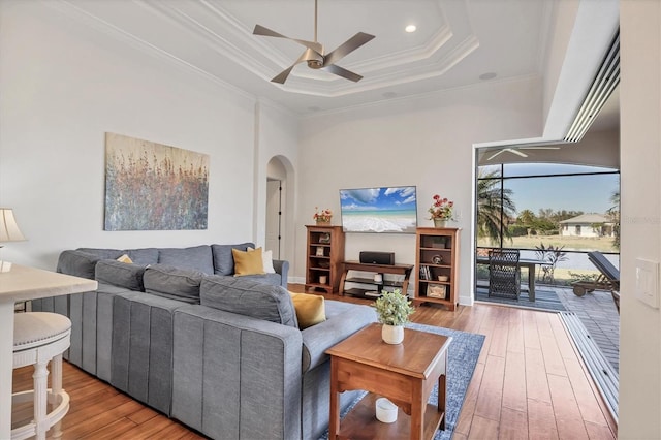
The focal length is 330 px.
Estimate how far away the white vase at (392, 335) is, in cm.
184.3
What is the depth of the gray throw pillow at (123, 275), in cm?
254.7
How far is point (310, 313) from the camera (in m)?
2.006
